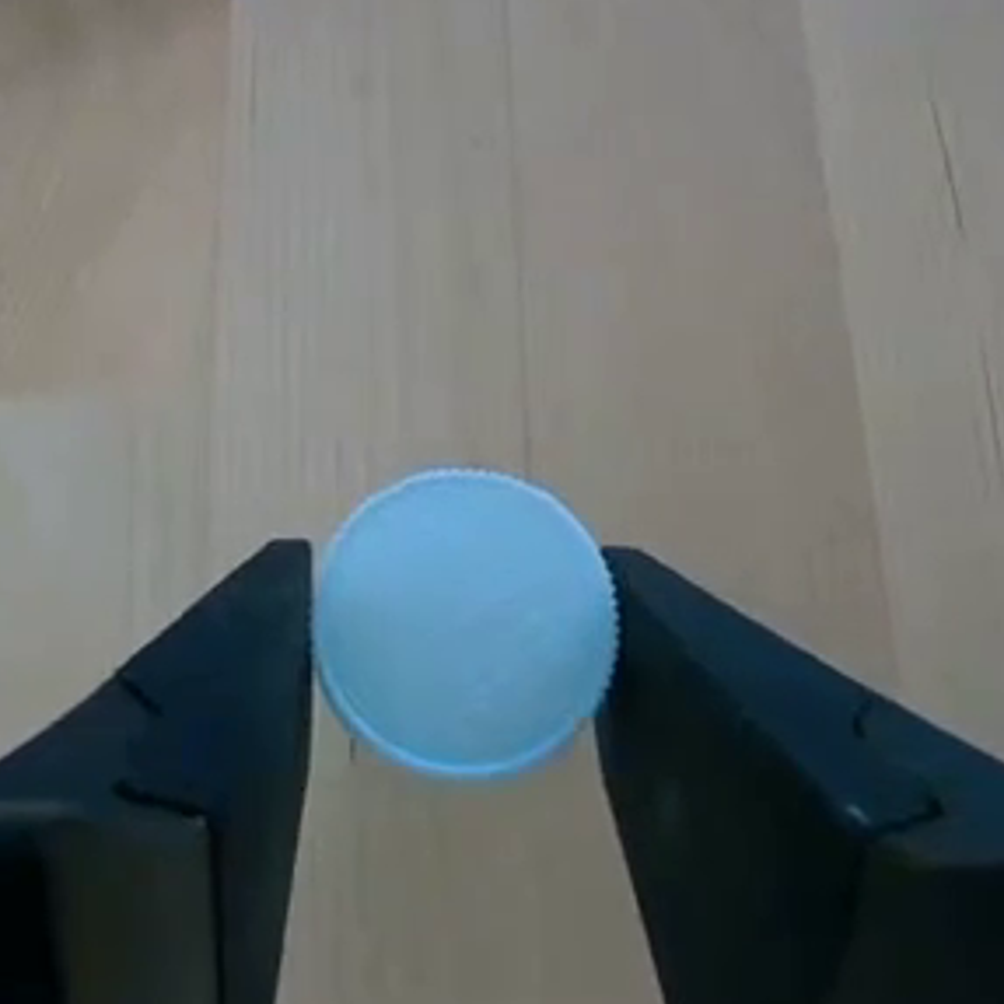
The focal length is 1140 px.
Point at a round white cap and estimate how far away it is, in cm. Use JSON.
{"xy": [463, 610], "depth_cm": 9.6}
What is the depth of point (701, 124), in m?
0.177
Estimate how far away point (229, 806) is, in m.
0.061
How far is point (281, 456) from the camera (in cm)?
16.6
